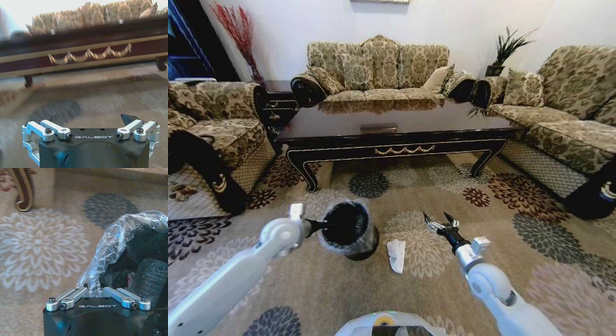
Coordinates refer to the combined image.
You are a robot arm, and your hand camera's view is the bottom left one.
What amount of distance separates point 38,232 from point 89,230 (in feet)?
0.792

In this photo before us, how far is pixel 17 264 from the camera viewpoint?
0.531 m

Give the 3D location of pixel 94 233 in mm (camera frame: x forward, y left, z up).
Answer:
(694, -54, 96)

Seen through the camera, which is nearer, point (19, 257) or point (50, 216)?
point (19, 257)

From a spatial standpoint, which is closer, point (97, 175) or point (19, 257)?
point (19, 257)

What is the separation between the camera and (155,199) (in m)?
0.984

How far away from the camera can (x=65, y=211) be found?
747 mm

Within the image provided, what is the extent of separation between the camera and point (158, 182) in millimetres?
1154

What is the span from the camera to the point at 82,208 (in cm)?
78.7

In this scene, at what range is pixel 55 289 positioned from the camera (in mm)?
499

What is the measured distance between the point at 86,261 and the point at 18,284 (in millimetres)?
273

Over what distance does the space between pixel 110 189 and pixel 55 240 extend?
60.3 centimetres

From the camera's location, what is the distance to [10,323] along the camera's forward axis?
418 millimetres

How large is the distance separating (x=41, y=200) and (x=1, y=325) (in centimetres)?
62.0

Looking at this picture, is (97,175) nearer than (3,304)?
No

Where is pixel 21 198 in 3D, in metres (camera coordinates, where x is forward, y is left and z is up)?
(0.643, 0.291, 0.246)

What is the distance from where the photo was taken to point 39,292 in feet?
1.591

